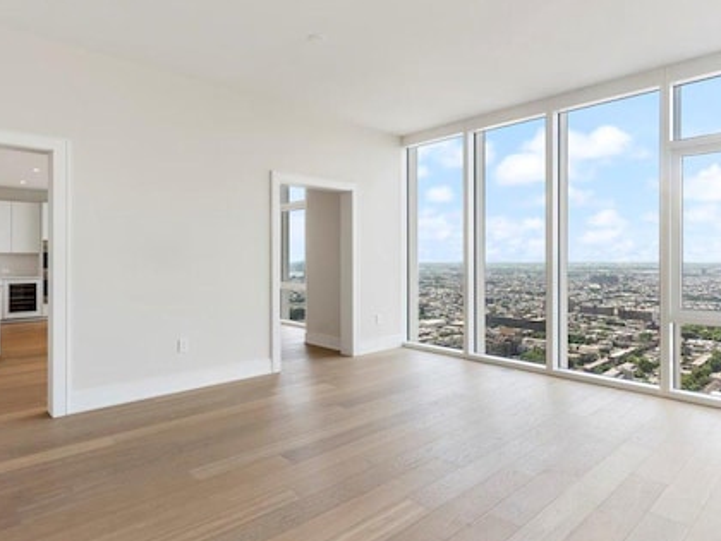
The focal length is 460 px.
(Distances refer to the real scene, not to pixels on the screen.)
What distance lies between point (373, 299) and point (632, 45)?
12.1 ft

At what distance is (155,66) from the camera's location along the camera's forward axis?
12.6ft

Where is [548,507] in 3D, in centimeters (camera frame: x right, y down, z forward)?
(90, 112, 227)

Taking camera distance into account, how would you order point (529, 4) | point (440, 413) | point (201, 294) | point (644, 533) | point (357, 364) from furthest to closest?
point (357, 364)
point (201, 294)
point (440, 413)
point (529, 4)
point (644, 533)

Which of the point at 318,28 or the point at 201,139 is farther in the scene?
the point at 201,139

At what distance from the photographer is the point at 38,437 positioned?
10.3 feet

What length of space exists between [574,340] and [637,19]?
2.87m

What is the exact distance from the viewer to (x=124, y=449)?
2958 mm

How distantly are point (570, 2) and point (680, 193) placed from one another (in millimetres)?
2045

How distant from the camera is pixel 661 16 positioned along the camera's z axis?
118 inches

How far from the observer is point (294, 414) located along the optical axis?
11.7 feet

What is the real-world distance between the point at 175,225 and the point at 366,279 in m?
2.43

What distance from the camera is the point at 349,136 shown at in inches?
214

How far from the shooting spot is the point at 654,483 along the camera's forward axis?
8.20ft

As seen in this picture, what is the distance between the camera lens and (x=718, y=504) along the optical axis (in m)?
2.29

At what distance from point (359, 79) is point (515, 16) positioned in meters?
1.55

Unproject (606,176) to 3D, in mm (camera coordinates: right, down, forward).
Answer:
(2348, -908, 4361)

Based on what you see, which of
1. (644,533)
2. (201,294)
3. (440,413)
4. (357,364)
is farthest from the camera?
(357,364)

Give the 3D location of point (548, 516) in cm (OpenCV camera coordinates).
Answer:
(87, 113, 220)

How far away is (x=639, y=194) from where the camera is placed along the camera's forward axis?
13.6ft

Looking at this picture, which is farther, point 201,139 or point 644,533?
point 201,139

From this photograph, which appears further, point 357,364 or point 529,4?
point 357,364

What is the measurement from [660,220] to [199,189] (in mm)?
4074
